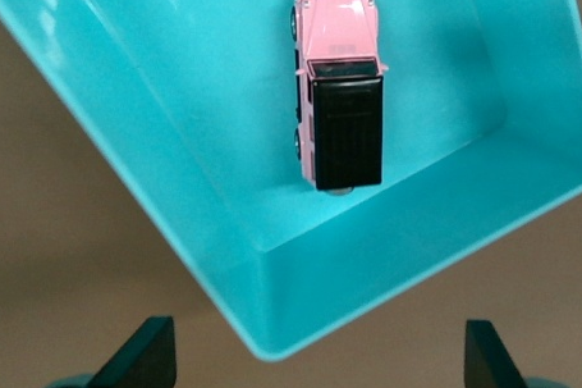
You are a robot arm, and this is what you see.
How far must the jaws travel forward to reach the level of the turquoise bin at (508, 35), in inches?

6.5

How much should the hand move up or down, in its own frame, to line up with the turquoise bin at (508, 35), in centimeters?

11.5 up

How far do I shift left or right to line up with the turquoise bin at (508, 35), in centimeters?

10.9 to the right

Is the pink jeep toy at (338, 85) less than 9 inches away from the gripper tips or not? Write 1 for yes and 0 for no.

1

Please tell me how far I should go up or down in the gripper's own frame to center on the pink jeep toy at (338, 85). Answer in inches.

3.3 up

